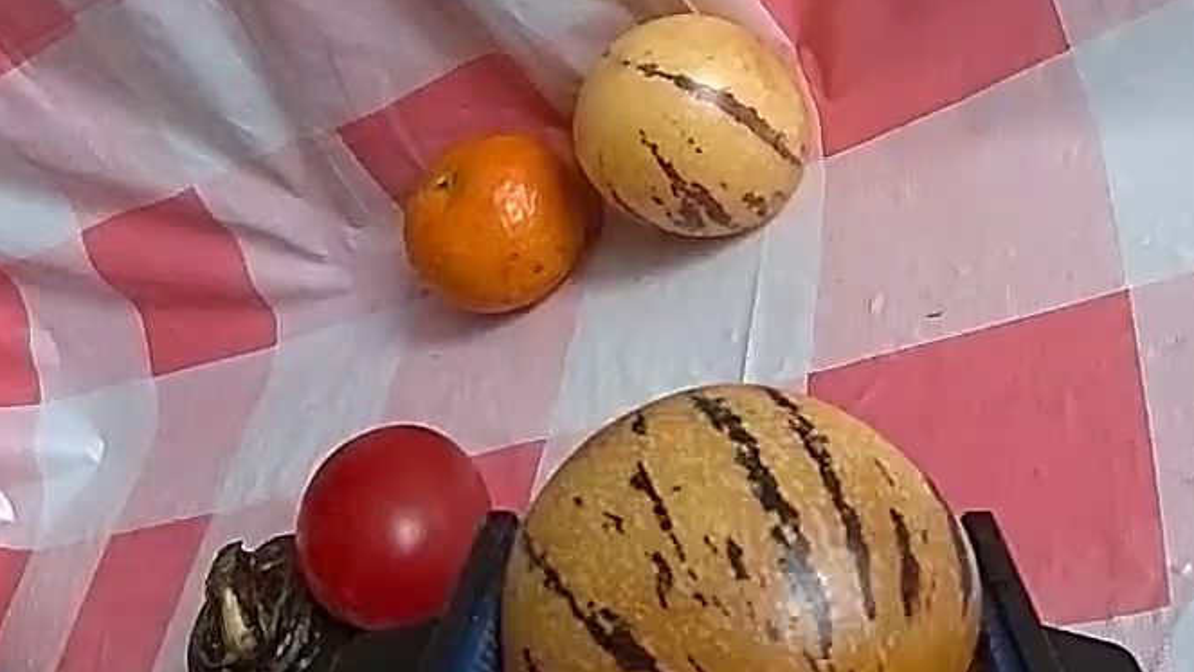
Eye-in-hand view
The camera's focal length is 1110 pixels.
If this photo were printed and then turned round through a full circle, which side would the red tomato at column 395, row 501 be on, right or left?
left
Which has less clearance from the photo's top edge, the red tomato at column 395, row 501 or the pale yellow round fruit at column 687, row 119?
the pale yellow round fruit
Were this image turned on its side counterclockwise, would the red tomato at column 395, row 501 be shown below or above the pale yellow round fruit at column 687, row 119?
below
